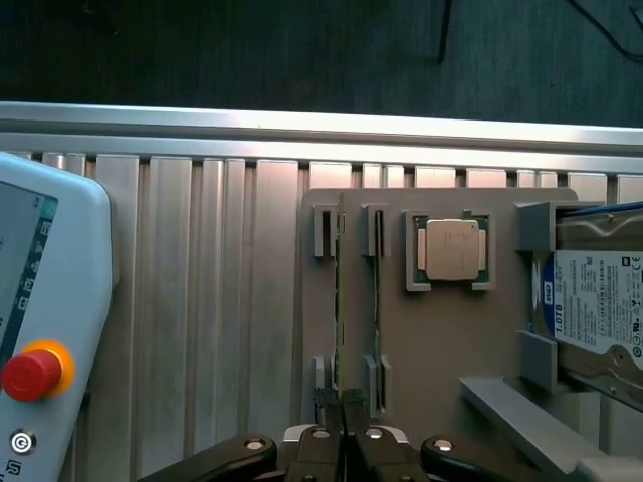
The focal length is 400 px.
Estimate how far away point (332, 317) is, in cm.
28.7
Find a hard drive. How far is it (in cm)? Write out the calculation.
Position in the image: (588, 310)
Opposite edges: (588, 208), (588, 385)
Apparent size = 385 − 208 = 177 px
Physical size ≈ 10.5 cm
Distance from the camera = focal length × physical size ÷ apparent size = 400 × 10.5 ÷ 177 = 23.7 cm
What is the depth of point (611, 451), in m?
0.30
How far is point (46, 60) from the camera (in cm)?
111.2
